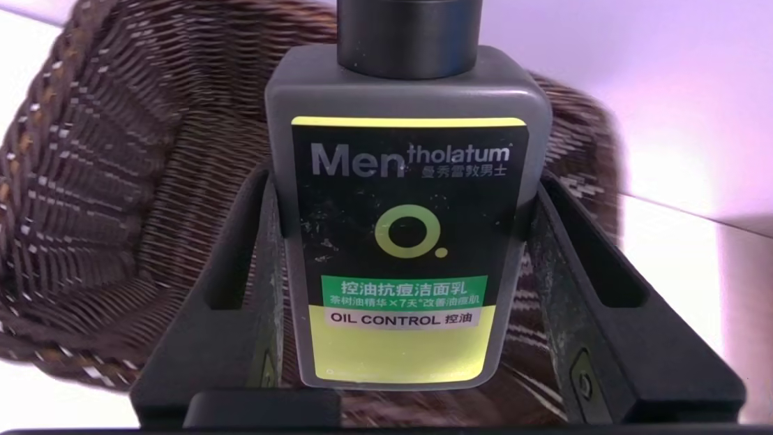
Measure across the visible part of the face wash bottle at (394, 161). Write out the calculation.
Real span ≈ 6.6 cm
Edges: (273, 161), (543, 161)
Span in pixels = 543 − 273 = 270 px
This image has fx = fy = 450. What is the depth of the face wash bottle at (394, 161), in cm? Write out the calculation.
Depth = focal length × real span ÷ span in pixels = 450 × 6.6 ÷ 270 = 11.0 cm
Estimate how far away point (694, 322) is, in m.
0.353
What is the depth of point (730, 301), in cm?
36.5
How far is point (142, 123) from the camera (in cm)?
26.8
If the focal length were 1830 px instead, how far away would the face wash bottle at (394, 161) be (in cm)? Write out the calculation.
Depth = focal length × real span ÷ span in pixels = 1830 × 6.6 ÷ 270 = 44.7 cm
